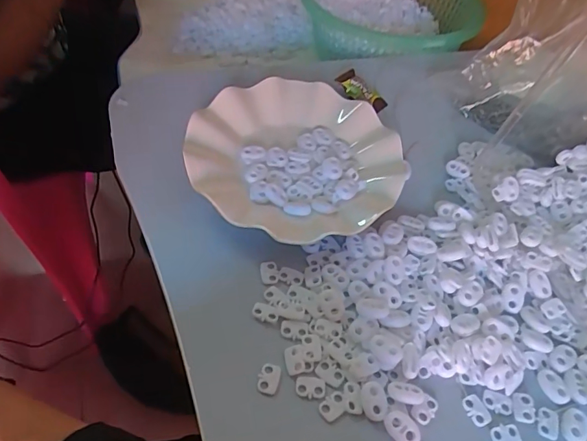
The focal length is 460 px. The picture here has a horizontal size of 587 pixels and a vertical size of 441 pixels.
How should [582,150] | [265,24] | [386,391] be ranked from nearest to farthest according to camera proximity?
[386,391] < [582,150] < [265,24]

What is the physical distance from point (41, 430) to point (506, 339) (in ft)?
0.923

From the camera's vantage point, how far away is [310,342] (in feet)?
0.973

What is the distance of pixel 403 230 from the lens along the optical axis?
35.7 centimetres

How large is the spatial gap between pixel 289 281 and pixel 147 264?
679 mm

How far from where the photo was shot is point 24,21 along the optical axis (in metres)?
0.682

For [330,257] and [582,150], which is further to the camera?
[582,150]

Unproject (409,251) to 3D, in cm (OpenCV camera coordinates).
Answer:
(8.8, 2.3, 34.5)

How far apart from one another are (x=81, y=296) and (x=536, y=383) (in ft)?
2.893

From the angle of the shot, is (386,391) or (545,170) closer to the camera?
(386,391)

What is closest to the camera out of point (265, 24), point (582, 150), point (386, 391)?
point (386, 391)

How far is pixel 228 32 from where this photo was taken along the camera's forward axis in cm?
62.1

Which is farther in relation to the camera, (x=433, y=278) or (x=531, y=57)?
(x=531, y=57)

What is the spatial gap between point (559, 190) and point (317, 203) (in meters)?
0.206

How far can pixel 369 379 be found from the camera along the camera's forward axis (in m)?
0.282

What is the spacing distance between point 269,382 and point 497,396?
0.472 feet

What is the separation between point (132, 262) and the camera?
0.934 meters

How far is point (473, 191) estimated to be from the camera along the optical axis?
399 millimetres

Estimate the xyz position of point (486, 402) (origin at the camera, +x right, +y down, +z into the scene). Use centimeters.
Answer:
(12.1, 11.3, 28.5)

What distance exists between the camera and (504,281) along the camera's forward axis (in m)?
0.339

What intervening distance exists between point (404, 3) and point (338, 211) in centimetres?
40.9

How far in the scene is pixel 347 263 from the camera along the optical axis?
33.5 cm

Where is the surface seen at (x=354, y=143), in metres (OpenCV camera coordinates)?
(0.055, -0.070, 0.411)
